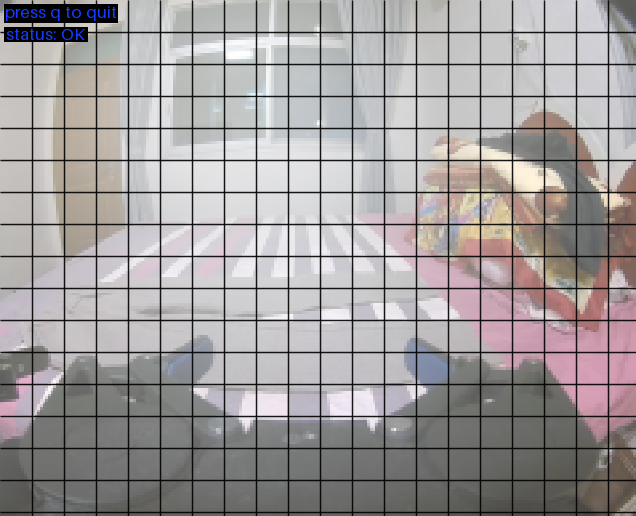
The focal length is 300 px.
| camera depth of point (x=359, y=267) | 72.6 centimeters |
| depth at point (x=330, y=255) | 82.1 centimeters |
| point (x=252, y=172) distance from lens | 194.5 centimeters |
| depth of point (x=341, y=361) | 37.6 centimeters |
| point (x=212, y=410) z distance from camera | 5.9 centimeters |
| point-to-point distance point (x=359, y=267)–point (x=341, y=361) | 38.0 centimeters |
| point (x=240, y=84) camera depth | 177.0 centimeters |
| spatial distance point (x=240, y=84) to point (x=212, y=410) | 225.0 centimeters |
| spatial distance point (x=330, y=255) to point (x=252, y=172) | 138.0 centimeters |
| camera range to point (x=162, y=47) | 149.2 centimeters |
